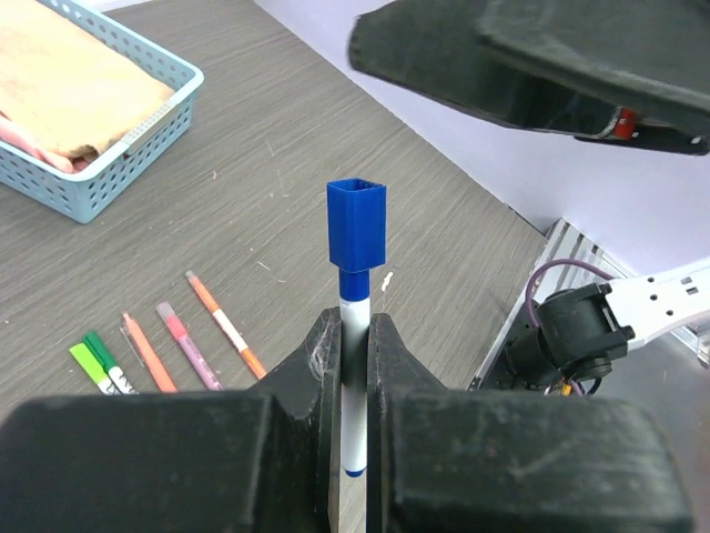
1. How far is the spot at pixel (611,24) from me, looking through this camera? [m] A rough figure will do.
About 0.08 metres.
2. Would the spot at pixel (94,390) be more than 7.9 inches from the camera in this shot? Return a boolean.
True
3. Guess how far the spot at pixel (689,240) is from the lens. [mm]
The spot at pixel (689,240) sits about 637 millimetres away.
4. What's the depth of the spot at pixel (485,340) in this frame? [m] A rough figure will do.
About 0.54 metres from the camera.
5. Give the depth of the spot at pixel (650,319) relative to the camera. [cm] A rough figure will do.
Maybe 39 centimetres.
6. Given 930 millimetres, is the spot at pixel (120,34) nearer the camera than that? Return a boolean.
True
